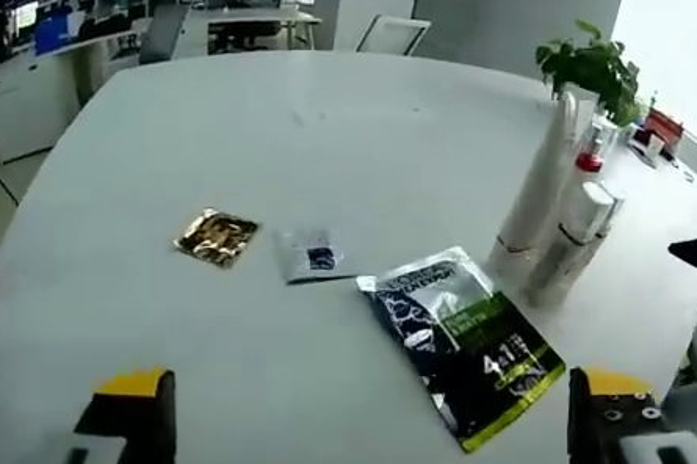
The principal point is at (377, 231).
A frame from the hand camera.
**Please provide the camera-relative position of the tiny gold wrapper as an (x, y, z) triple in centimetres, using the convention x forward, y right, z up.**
(28.1, -14.5, -1.2)

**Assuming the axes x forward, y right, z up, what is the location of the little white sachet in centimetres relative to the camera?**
(28.5, -5.3, -3.0)

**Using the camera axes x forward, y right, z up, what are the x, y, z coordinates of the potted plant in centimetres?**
(72.6, 65.1, 46.6)

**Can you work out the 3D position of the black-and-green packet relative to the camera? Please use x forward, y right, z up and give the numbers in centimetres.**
(22.3, 8.3, -10.4)

